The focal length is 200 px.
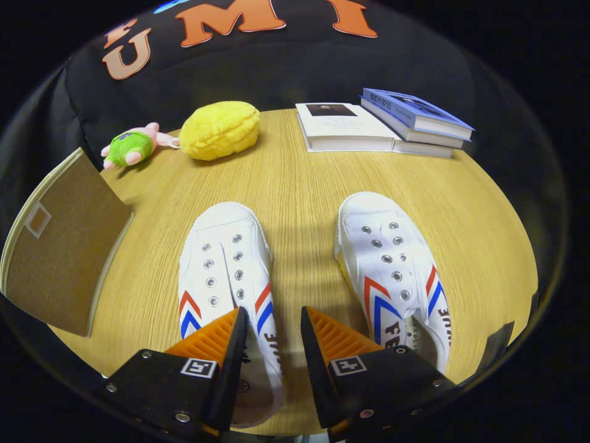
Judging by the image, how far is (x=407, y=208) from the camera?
0.238 m

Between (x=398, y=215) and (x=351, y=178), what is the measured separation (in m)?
0.122

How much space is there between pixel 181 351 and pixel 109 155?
558mm

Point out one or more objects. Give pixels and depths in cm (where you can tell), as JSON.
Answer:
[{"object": "brown storage box", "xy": [58, 246]}, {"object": "wooden table", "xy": [297, 178], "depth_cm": 29.0}, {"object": "yellow plush", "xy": [219, 130], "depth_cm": 28.2}]

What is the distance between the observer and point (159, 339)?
0.139 m

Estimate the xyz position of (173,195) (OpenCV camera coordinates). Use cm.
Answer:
(-20.4, -5.4, 29.6)

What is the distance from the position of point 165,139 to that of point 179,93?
11.94 inches

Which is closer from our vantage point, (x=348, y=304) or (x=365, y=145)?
(x=348, y=304)

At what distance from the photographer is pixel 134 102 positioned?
0.467m

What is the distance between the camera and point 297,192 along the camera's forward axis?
270 millimetres

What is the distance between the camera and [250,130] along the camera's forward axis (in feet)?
1.042

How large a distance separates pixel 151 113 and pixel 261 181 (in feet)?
2.337

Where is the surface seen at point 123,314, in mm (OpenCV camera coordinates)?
(-207, 131, 153)

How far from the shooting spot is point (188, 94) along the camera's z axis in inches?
20.13

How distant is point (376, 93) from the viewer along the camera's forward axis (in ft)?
1.131

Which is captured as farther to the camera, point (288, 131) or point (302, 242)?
point (288, 131)

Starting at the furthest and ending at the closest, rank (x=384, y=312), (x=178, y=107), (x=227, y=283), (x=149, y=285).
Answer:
(x=178, y=107) → (x=149, y=285) → (x=227, y=283) → (x=384, y=312)

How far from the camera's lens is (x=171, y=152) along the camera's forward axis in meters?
0.426
